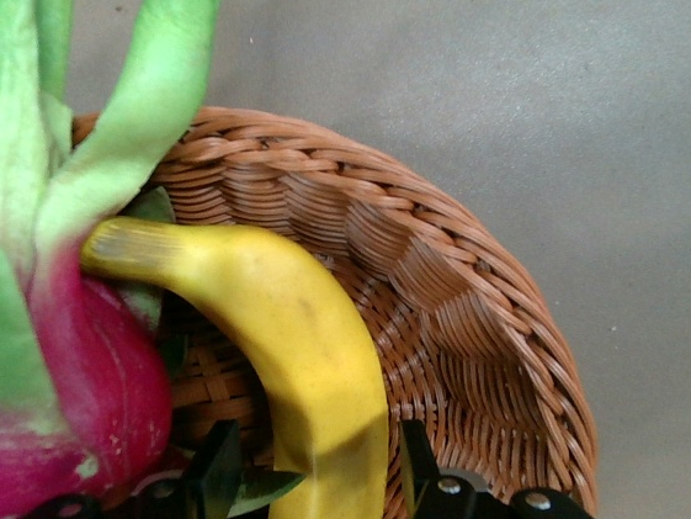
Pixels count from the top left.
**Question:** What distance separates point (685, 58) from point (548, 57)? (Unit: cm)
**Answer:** 5.6 cm

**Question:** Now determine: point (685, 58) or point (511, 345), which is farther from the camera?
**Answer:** point (685, 58)

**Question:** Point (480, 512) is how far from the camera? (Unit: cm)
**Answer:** 10.8 cm

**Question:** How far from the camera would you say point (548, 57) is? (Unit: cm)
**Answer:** 19.4 cm

